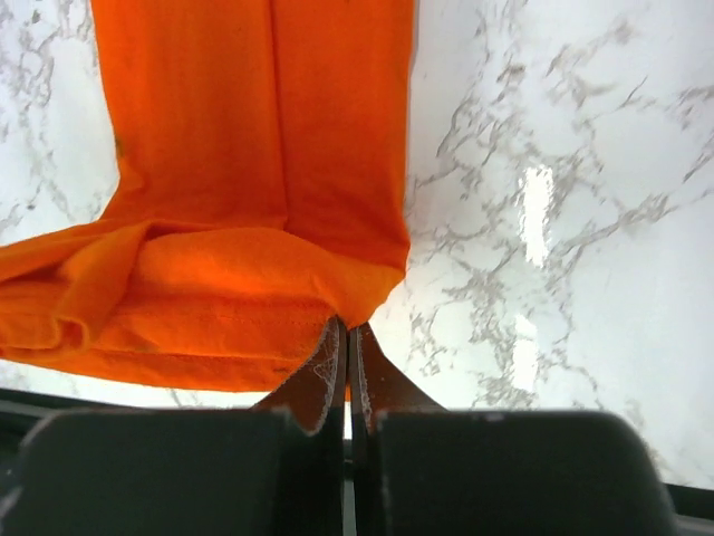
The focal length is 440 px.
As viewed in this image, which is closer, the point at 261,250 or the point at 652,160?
the point at 261,250

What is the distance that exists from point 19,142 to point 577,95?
36.1 centimetres

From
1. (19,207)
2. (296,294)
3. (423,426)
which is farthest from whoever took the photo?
(19,207)

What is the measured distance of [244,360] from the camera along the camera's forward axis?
0.517ft

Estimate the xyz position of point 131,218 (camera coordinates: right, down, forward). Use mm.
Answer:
(-144, -33, 279)

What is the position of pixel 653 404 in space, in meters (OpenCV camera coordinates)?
(0.167, 0.076, 0.241)

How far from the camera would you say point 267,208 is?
0.854ft

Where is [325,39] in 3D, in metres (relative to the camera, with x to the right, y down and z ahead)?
(-0.016, -0.120, 0.227)

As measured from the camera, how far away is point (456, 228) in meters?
0.243

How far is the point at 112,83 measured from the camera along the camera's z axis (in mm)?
267

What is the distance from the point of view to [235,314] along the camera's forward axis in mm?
156

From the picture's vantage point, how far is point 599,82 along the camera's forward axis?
0.676ft

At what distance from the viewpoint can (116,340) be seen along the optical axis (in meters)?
0.157

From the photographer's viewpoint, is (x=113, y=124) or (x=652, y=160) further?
(x=113, y=124)

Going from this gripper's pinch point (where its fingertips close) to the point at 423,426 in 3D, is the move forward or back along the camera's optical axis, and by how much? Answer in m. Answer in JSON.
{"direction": "back", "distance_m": 0.116}

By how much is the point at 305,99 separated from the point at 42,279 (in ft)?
0.504

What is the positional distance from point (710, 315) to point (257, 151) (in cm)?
25.8

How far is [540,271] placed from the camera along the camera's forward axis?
23.8 cm

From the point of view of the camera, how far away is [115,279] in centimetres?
16.1

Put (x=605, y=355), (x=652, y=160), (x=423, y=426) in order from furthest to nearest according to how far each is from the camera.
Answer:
(x=605, y=355) → (x=652, y=160) → (x=423, y=426)

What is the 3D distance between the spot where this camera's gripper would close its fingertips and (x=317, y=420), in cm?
8.0

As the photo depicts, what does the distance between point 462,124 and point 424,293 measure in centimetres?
9.6

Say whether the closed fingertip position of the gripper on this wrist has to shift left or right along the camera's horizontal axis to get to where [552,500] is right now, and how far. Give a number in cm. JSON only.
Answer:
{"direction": "right", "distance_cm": 1.6}

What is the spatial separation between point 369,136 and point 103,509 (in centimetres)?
22.6

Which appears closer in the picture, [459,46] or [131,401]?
[459,46]

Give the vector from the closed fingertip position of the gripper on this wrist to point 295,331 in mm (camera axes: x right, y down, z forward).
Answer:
(-19, 1, 3)

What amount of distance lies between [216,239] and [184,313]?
2.9 cm
